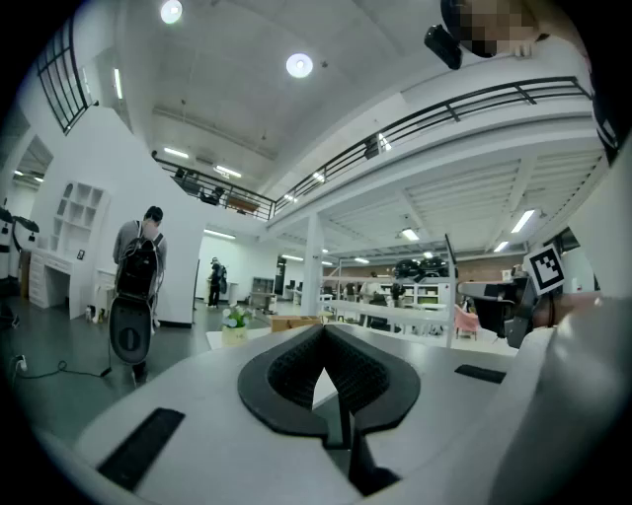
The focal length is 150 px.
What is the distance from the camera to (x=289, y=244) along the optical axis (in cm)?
514.3

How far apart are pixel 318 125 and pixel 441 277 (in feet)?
14.78

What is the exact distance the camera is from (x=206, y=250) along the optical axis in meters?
3.91

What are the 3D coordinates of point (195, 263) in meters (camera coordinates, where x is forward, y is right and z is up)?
(2.123, -2.146, -0.221)

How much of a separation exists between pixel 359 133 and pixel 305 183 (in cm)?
202.1

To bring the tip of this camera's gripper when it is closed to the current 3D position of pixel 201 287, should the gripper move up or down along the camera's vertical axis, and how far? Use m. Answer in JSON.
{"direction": "down", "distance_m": 1.018}

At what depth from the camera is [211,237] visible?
4.05 metres

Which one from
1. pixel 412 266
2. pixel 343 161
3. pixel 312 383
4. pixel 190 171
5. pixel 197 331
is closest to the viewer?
pixel 312 383

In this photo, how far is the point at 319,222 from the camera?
9.189 ft

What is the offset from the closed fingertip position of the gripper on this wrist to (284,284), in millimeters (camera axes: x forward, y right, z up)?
(5312, -1322, -1204)

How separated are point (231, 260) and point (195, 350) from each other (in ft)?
11.53

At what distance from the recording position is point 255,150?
4482 millimetres

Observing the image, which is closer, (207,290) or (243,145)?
(207,290)

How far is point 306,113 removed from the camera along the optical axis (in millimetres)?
3265

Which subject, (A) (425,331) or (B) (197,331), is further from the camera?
(A) (425,331)

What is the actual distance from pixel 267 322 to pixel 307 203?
2801mm

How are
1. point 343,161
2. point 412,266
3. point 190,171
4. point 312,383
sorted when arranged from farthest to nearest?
point 190,171
point 343,161
point 412,266
point 312,383

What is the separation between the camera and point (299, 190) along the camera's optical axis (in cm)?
387.0

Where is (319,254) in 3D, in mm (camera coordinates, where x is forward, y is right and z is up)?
(2583, -10, -68)

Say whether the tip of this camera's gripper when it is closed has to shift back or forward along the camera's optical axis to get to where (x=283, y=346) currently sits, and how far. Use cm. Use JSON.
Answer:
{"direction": "back", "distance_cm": 3.9}

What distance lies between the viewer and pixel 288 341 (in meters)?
0.08

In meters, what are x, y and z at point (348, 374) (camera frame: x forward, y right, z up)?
(0.076, 0.017, -0.076)

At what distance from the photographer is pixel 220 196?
12.467ft

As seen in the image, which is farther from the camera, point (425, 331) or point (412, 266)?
point (425, 331)

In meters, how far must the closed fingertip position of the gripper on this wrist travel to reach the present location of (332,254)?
2.40

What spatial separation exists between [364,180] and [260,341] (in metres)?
2.32

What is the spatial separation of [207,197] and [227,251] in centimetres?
174.7
